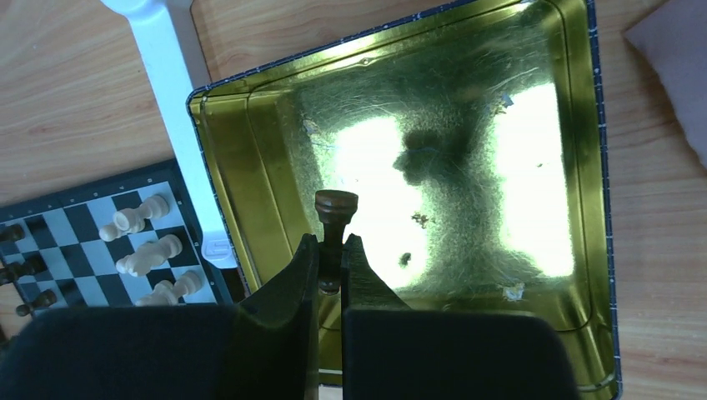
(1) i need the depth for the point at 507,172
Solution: The point at 507,172 sits about 17.9 centimetres away.
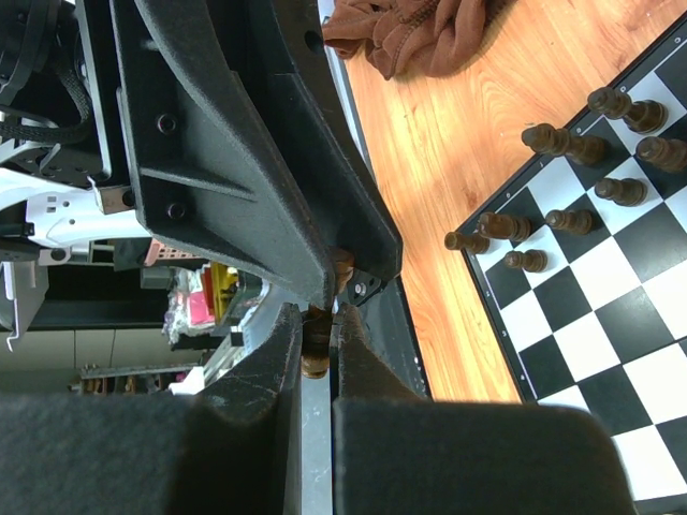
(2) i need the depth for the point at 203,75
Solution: The point at 203,75 sits about 12.5 centimetres away.
